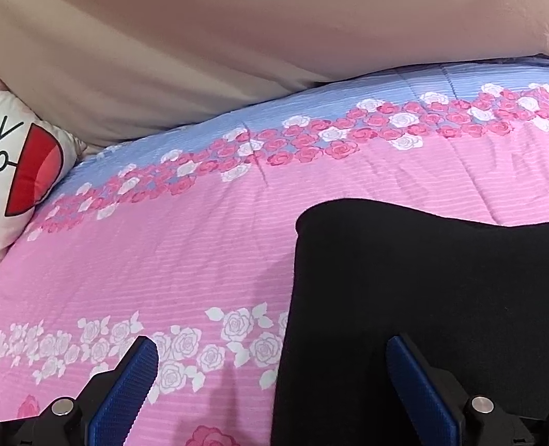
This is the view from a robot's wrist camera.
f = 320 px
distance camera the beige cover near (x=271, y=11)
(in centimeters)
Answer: 33.5 cm
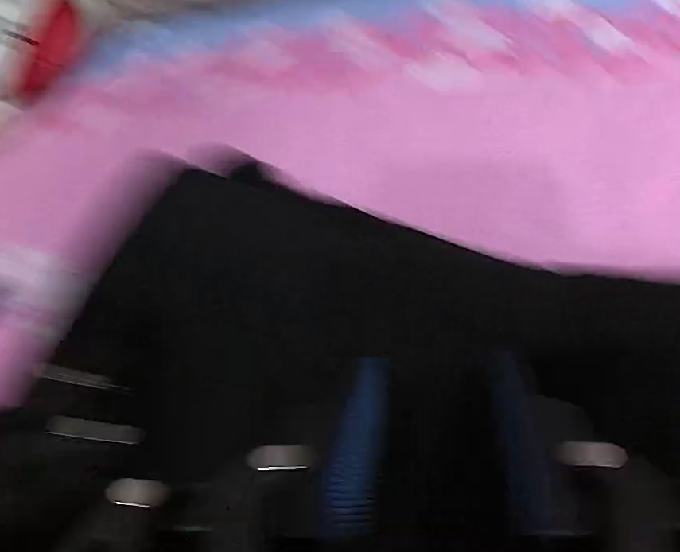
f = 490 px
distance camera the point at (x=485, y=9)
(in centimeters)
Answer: 35.0 cm
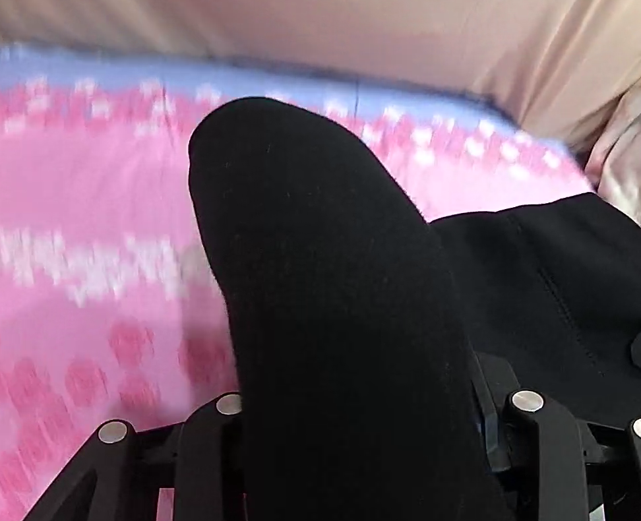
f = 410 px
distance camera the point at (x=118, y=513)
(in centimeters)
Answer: 5.3 cm
